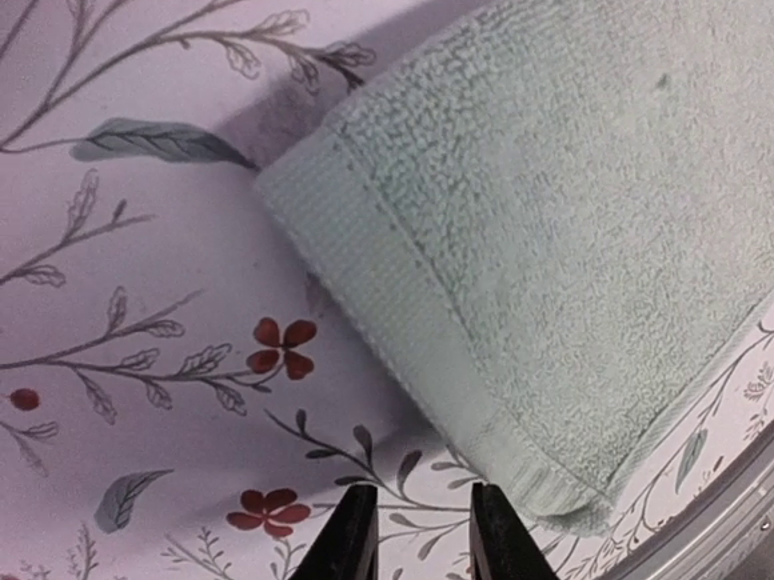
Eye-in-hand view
lateral/vertical alignment correction for the towel at (555, 211)
2.9 centimeters right, then 5.8 centimeters up
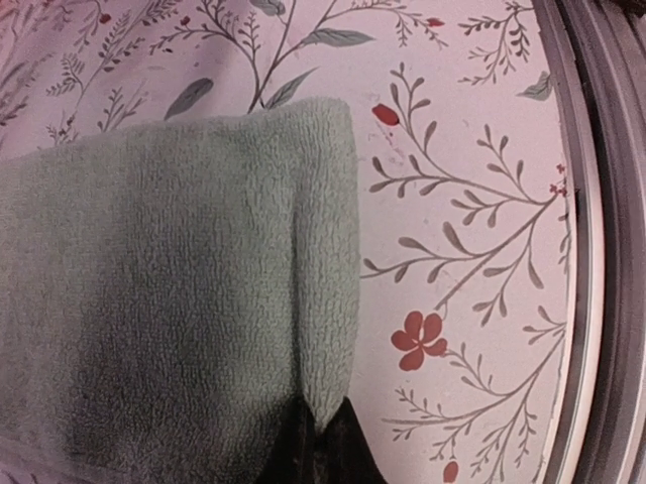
lateral/vertical alignment correction for the towel at (180, 256)
4.4 centimeters left, then 3.8 centimeters up
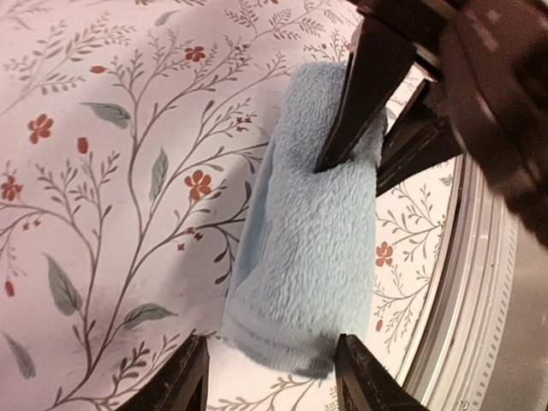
lateral/vertical alignment correction for the light blue towel at (301, 282)
1.0 centimeters right, then 1.9 centimeters up
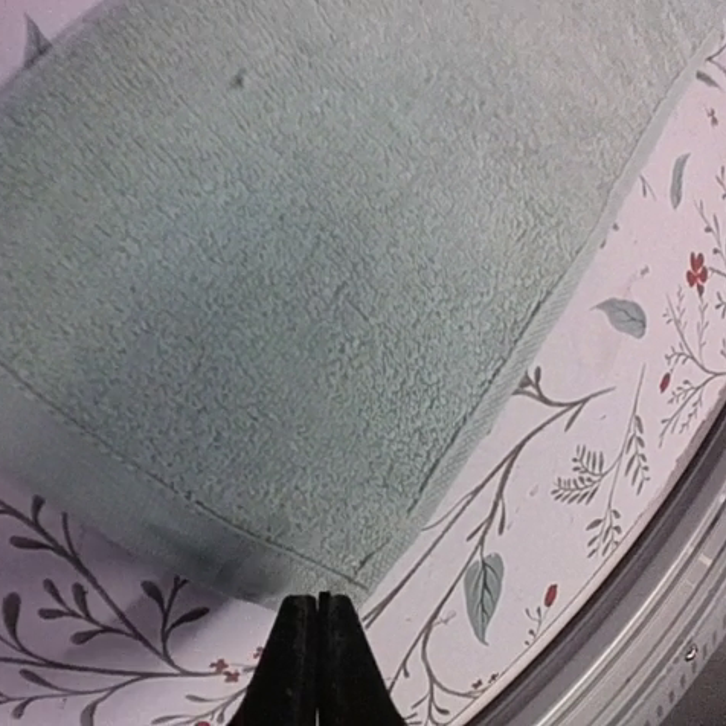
lateral/vertical alignment correction for the towel at (226, 282)
1.8 centimeters left, then 5.5 centimeters up
